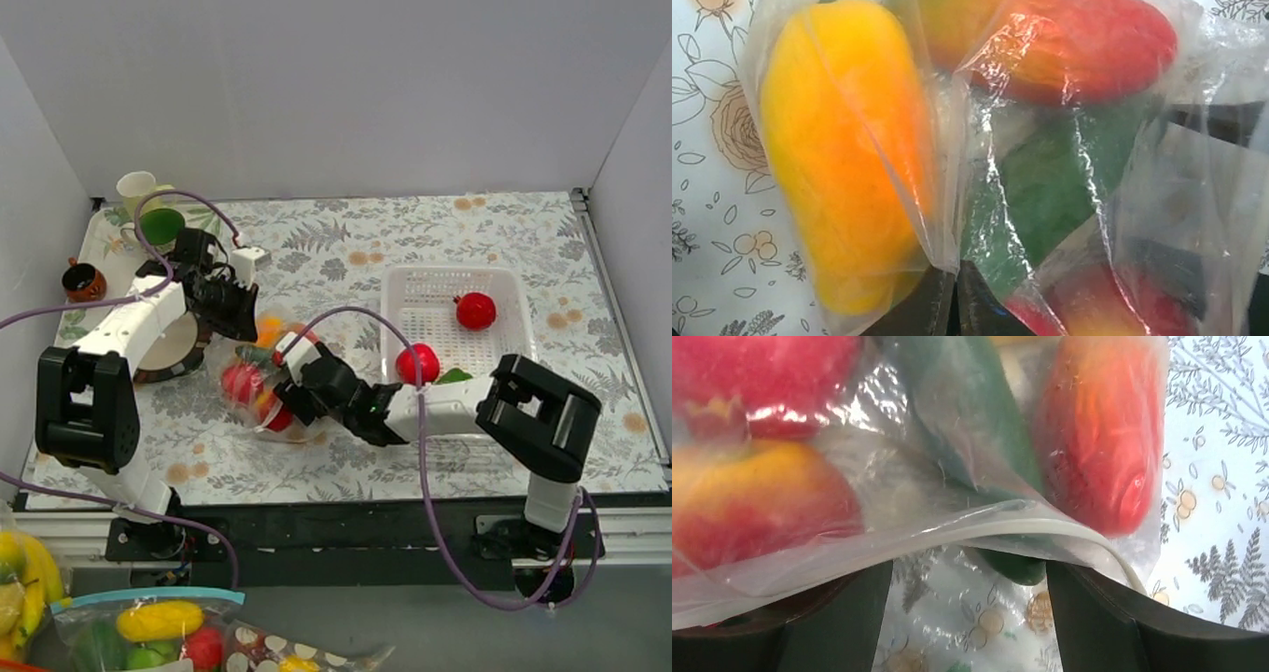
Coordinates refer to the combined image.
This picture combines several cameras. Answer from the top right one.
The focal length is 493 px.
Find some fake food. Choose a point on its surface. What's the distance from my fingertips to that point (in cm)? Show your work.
Where the fingertips would meet: at (955, 268), depth ≈ 14.9 cm
Fake food: at (838, 148), depth ≈ 16.4 cm
Ahead = object depth - fingertip depth = 16.4 - 14.9 = 1.5 cm
Right of the fingertips ≈ -3.9 cm
Down from the fingertips ≈ -3.8 cm
Total distance = sqrt(ahead^2 + right^2 + down^2) = sqrt(1.5^2 + (-3.9)^2 + (-3.8)^2) = 5.6 cm
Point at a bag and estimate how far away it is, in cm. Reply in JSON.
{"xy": [1008, 155], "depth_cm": 20.1}
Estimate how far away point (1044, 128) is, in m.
0.205
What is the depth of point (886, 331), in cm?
8.8
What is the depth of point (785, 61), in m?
0.165
